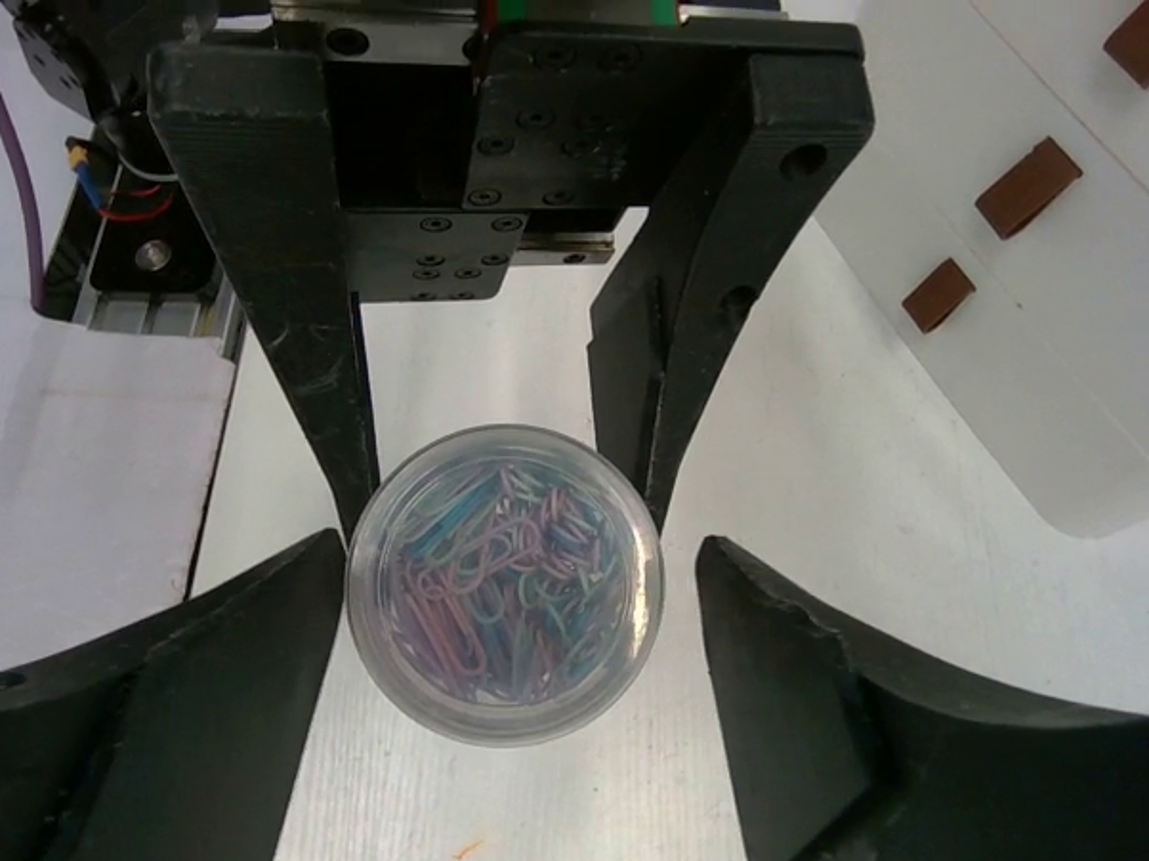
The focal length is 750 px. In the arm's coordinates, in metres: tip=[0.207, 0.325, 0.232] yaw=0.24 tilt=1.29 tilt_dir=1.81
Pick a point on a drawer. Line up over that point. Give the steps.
Drawer: at (1058, 443)
Going straight down, the gripper lands at: (520, 552)
Error right in the picture ≈ 0.246 m
Error up in the picture ≈ 0.106 m
Picture right, in the arm's axes = (cos(yaw), sin(yaw)) = (cos(0.24), sin(0.24)) = (0.971, 0.238)
Picture up, in the arm's axes = (-sin(yaw), cos(yaw)) = (-0.238, 0.971)
Move = error right × picture right + error up × picture up = 0.246 × (0.971, 0.238) + 0.106 × (-0.238, 0.971) = (0.214, 0.161) m
Goal = tip + move = (0.207, 0.325) + (0.214, 0.161) = (0.421, 0.486) m
Length of the move = √(0.214² + 0.161²) = 0.268 m
Lined up to begin with (within 0.02 m)? 0.268 ≥ 0.02, so no
